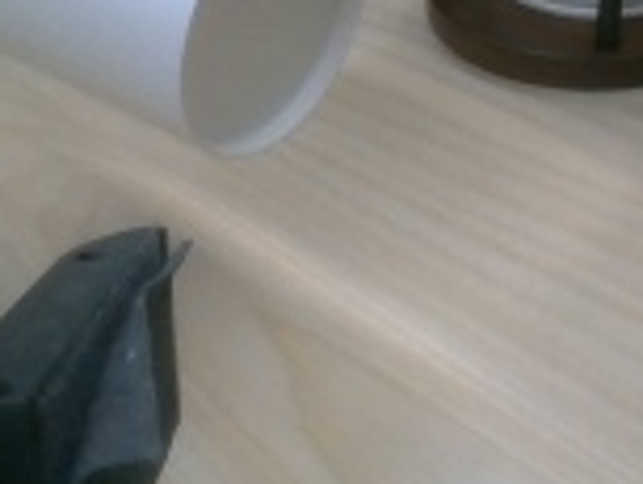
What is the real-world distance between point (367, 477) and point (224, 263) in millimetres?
74

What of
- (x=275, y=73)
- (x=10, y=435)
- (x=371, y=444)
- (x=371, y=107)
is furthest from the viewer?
(x=371, y=107)

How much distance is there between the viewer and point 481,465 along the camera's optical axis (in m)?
0.182

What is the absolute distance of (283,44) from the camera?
166mm

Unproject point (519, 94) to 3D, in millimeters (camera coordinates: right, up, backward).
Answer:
(60, 44, -271)

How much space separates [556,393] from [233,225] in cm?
9.8

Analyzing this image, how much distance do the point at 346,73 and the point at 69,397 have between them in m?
0.231

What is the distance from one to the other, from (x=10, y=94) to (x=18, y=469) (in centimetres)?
26.5

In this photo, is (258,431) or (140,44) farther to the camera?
(258,431)

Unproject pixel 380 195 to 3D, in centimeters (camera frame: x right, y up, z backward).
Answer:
(1.6, 1.2, -24.6)

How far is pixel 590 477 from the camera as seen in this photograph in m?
0.177

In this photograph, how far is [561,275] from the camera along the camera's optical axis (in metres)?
0.215

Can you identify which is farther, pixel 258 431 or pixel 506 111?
pixel 506 111

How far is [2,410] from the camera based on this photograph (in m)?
0.066

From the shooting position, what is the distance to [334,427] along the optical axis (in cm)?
19.4

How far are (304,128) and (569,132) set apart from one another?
0.077m

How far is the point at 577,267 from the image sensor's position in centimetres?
21.7

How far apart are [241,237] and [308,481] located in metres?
0.077

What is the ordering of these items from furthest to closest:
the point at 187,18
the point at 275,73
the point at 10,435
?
the point at 275,73, the point at 187,18, the point at 10,435

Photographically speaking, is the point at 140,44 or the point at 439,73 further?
the point at 439,73

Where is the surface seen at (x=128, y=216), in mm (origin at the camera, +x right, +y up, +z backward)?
(-53, 7, -255)

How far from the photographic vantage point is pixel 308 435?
194 millimetres

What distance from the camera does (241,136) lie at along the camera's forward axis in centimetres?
16.8
